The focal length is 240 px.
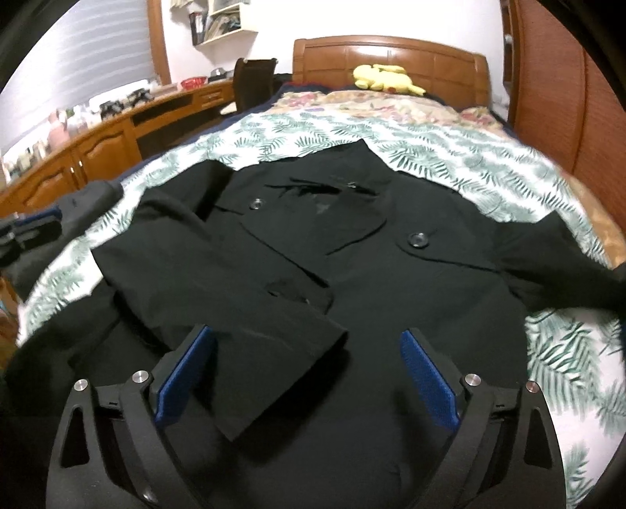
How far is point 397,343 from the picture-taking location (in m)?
0.159

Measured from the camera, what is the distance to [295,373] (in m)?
0.117

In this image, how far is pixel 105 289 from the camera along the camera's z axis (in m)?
0.210

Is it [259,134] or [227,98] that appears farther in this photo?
[227,98]

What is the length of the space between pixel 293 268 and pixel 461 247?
184mm

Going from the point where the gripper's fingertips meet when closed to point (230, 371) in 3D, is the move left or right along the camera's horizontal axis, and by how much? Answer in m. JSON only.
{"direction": "left", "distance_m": 0.041}

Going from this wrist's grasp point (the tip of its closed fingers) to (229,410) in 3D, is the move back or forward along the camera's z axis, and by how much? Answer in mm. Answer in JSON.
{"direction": "back", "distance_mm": 30}

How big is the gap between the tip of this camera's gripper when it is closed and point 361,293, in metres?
0.088

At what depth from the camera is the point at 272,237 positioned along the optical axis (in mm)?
271

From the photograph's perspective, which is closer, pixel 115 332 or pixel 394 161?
pixel 115 332

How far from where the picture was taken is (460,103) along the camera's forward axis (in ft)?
3.674

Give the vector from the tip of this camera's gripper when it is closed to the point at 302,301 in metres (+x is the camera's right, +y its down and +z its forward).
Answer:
(-0.004, -0.002, 0.071)

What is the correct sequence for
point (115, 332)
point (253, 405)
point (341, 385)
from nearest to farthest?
point (253, 405) → point (341, 385) → point (115, 332)

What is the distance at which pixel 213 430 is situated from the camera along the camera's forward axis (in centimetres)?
11.4

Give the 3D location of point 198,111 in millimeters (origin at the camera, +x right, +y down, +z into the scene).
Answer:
(-725, -1003, 1281)

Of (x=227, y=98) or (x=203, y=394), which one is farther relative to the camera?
(x=227, y=98)

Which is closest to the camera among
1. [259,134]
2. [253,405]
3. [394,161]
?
[253,405]

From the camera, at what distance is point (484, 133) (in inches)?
24.55

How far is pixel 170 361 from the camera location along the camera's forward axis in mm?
79

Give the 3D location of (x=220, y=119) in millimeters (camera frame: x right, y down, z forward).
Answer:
(-592, -983, 1401)

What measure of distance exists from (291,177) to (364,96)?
3.951 feet

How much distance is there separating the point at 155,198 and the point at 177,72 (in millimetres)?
1989

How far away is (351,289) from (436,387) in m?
0.142

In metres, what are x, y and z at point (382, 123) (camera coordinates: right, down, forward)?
(0.274, -0.486, 0.727)

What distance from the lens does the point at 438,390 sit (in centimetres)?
6.6

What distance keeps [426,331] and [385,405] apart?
69 millimetres

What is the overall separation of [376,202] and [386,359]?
0.218m
